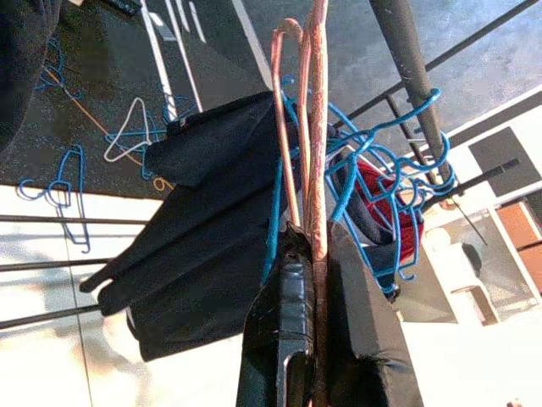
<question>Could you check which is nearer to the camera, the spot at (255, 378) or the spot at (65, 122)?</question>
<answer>the spot at (255, 378)</answer>
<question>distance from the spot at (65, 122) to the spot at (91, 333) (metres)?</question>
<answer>0.607m</answer>
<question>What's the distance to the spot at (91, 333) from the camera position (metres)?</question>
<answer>0.864m</answer>
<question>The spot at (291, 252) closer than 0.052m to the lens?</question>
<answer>no</answer>
